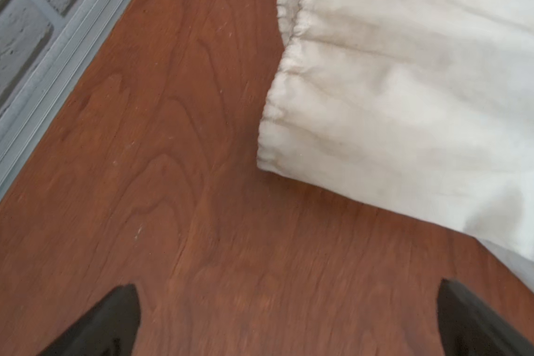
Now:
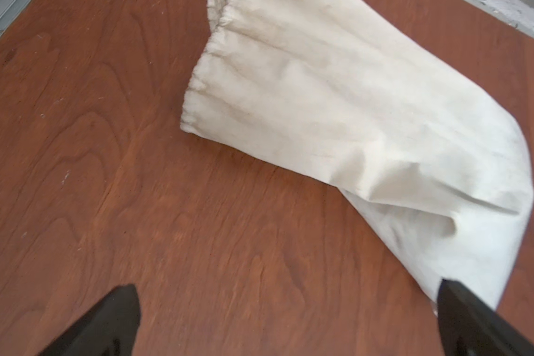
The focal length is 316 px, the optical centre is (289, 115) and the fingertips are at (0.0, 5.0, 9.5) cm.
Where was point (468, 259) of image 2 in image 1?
out of view
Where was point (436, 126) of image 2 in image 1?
out of view
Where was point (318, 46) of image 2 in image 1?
[431, 41]
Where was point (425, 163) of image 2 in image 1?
out of view
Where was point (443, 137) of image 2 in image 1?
out of view
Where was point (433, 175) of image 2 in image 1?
out of view
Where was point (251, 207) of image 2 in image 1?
[352, 263]
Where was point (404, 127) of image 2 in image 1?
out of view
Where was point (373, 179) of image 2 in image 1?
out of view
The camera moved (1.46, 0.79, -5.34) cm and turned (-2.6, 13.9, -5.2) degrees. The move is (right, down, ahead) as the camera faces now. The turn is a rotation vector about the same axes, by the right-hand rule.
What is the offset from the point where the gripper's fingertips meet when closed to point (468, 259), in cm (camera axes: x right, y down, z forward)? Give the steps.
Same point in image 1: out of view, so can't triangulate
Depth ≈ 21.0 cm
Right of the camera ≈ 11.9 cm
Down from the camera ≈ 9.0 cm
From the fingertips = (right, down, depth) − fingertips = (11.9, 9.0, 21.0) − (0.0, 5.0, 9.5) = (11.9, 4.0, 11.5) cm
If I closed now, would that point be between the fingertips? no
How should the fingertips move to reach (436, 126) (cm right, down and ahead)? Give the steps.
Same point in image 1: out of view, so can't triangulate
Depth ≈ 22.2 cm
Right of the camera = (x − centre x) × depth / focal length = (436 − 289) × 22.2 / 316 = 10.3 cm
Down from the camera = (y − centre y) × depth / focal length = (126 − 115) × 22.2 / 316 = 0.8 cm
From the fingertips = (right, down, depth) − fingertips = (10.3, 0.8, 22.2) − (0.0, 5.0, 9.5) = (10.3, -4.2, 12.7) cm
If I closed now, would that point be between the fingertips? no
